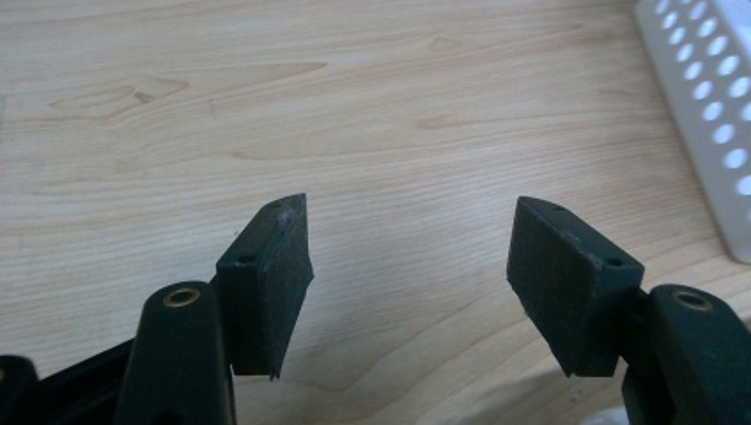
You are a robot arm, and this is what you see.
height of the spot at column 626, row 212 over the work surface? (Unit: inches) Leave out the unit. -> 0.0
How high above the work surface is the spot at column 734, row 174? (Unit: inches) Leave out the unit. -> 0.8
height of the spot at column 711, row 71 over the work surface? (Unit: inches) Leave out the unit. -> 1.3
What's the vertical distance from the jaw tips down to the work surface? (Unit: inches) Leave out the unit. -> 1.8
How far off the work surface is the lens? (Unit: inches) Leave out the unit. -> 5.8
